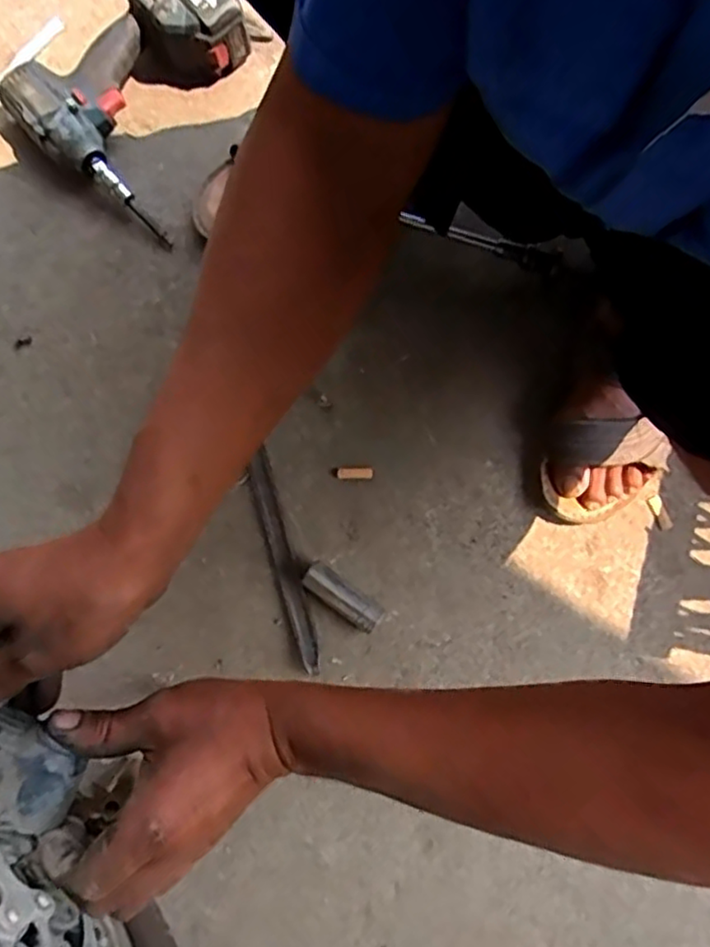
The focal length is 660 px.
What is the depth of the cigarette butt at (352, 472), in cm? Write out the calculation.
Edge pixels: (335, 473), (373, 473)
Real size ≈ 3.7 cm
Size in pixels = 373 − 335 = 38 px
Depth = focal length × real size / size in pixels = 660 × 3.7 / 38 = 64.3 cm
